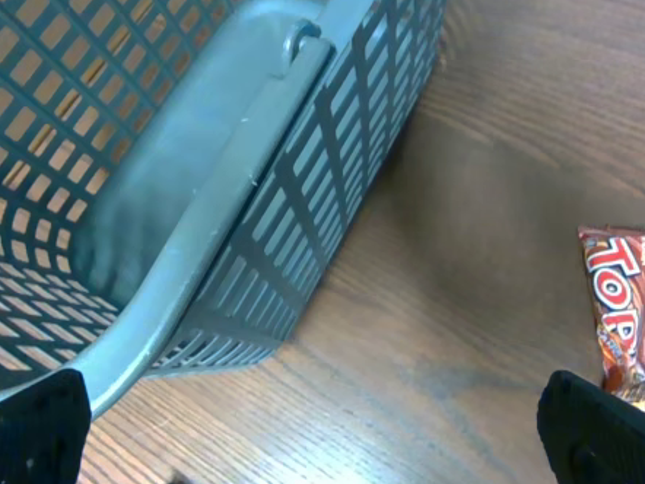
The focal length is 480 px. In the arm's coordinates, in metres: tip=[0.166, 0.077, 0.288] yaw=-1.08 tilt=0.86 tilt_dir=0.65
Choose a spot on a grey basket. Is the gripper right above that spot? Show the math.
Grey basket: pixel (120, 124)
Where the gripper would land: (377, 418)
Offset right in the picture ≈ -0.225 m
Offset up in the picture ≈ 0.253 m
Picture right, in the arm's axes = (cos(yaw), sin(yaw)) = (cos(-1.08), sin(-1.08)) = (0.471, -0.882)
Picture up, in the arm's axes = (-sin(yaw), cos(yaw)) = (0.882, 0.471)
Move = offset right × picture right + offset up × picture up = -0.225 × (0.471, -0.882) + 0.253 × (0.882, 0.471) = (0.117, 0.318) m
Goal = tip + move = (0.166, 0.077) + (0.117, 0.318) = (0.283, 0.395) m
Distance to move = √(0.117² + 0.318²) = 0.339 m
Lined up (within 0.02 m)? 0.339 ≥ 0.02, so no
